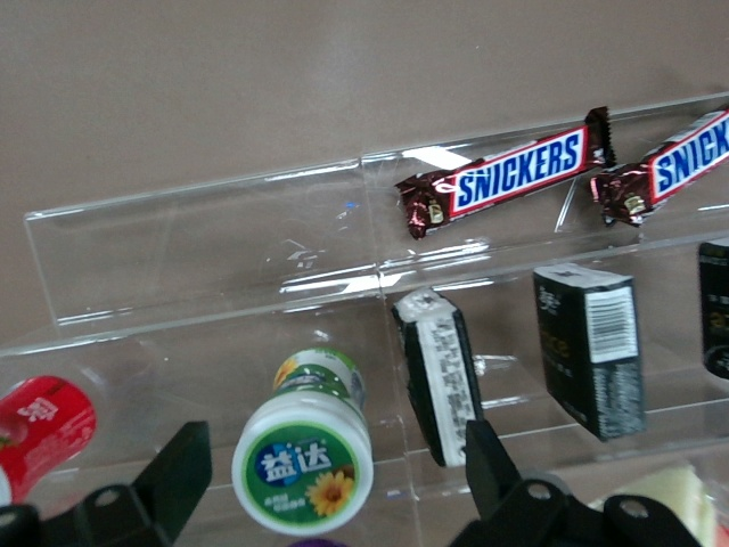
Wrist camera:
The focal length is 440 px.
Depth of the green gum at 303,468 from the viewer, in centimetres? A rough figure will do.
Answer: roughly 17 centimetres
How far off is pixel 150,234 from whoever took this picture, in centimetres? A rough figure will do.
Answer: roughly 32 centimetres
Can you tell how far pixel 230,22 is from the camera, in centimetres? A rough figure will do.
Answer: roughly 30 centimetres
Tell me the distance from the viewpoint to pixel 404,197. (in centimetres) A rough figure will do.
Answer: roughly 29 centimetres
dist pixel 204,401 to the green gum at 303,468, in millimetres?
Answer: roughly 197 millimetres
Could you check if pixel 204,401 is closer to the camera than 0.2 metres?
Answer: no
